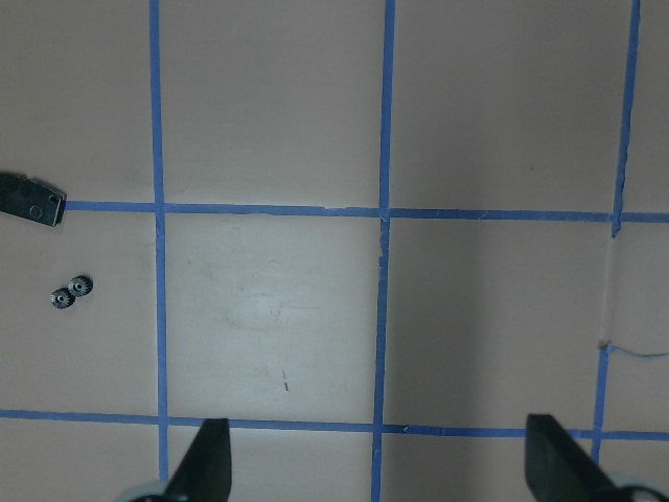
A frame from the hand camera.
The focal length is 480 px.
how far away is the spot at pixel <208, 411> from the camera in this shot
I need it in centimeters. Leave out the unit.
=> 54.3
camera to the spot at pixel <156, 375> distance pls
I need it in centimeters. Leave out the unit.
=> 54.0
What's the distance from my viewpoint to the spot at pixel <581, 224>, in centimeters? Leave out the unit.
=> 50.7
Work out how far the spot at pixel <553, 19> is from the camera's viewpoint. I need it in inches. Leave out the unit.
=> 19.0
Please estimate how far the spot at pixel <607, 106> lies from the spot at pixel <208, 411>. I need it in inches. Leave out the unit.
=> 21.0
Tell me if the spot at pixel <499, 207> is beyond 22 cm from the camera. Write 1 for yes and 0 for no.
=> 1
